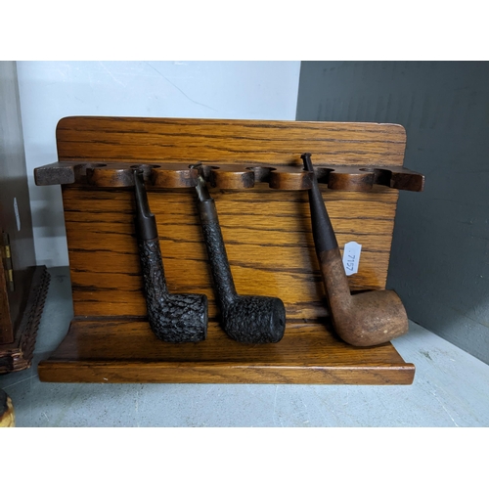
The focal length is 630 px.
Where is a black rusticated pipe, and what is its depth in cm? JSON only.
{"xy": [229, 302], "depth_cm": 44.1}
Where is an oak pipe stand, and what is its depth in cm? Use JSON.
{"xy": [249, 238], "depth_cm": 45.7}
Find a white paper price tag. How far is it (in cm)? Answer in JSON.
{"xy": [351, 257], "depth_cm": 46.6}
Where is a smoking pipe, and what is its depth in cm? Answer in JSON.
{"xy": [345, 305], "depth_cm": 43.9}
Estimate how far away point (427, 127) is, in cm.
51.8
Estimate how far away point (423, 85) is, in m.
0.522
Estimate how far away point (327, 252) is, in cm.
43.6
